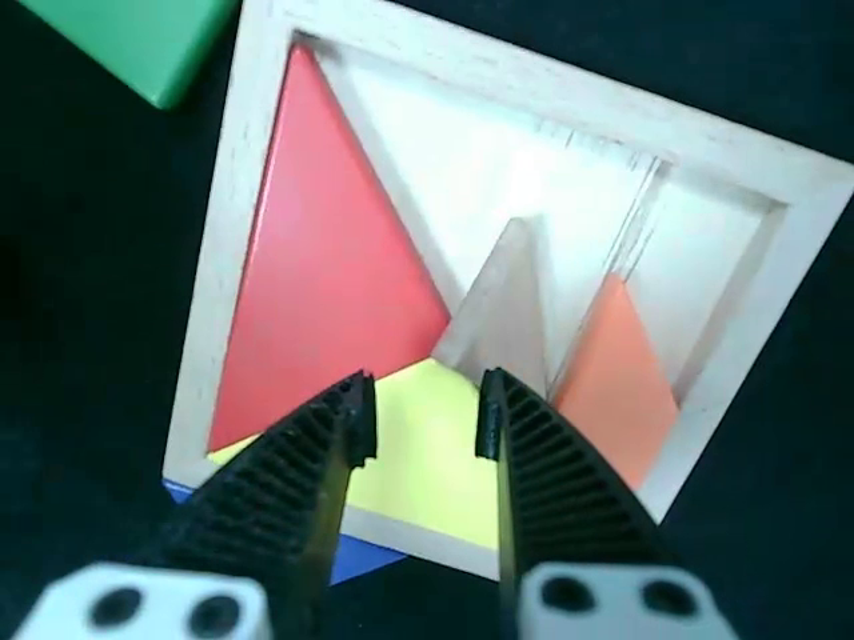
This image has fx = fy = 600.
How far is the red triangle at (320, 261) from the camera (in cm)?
13.3
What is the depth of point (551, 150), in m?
0.126
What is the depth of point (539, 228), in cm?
13.2
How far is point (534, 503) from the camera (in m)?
0.092
